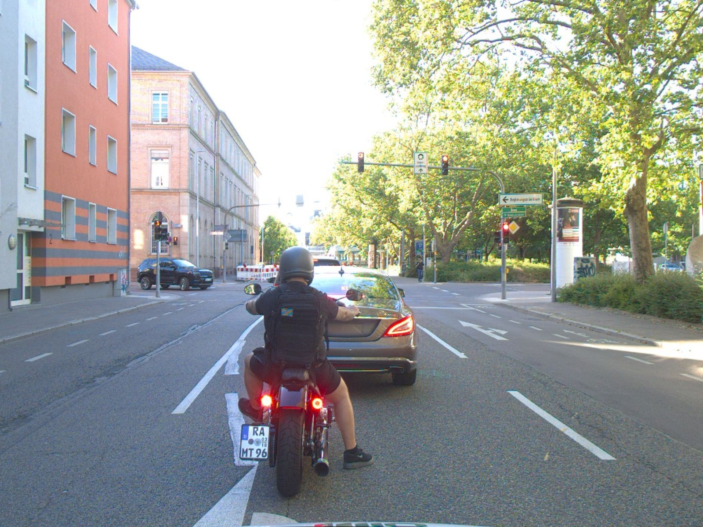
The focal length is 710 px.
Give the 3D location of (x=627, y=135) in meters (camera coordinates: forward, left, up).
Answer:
(19.30, -7.44, 3.29)

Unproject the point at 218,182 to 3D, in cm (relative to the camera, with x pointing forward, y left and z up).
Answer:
(6030, 1135, 659)

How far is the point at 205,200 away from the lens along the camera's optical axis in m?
54.2

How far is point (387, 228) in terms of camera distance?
74.6 metres

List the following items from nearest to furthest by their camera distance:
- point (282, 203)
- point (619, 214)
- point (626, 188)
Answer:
point (626, 188), point (619, 214), point (282, 203)

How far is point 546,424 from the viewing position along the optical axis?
6883 millimetres

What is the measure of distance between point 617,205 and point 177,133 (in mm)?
33501

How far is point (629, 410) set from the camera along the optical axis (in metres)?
7.69

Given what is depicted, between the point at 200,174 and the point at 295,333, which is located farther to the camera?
the point at 200,174

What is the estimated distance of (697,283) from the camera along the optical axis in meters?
17.0

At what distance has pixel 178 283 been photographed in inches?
1459

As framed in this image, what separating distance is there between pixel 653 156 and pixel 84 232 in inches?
763

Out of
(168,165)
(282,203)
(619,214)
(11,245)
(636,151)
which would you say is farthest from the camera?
(282,203)

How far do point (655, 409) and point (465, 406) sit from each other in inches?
81.3

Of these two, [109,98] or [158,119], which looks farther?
[158,119]

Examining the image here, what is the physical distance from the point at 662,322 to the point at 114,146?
21.8 meters

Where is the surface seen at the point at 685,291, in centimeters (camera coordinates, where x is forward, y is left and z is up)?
(1742, -809, -64)

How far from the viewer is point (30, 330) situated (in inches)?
597

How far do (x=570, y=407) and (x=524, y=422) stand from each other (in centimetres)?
104

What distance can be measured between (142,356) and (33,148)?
12.0 metres

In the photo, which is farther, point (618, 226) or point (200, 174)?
point (200, 174)

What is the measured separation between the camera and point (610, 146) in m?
20.0

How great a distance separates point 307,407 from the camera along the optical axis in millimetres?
4220
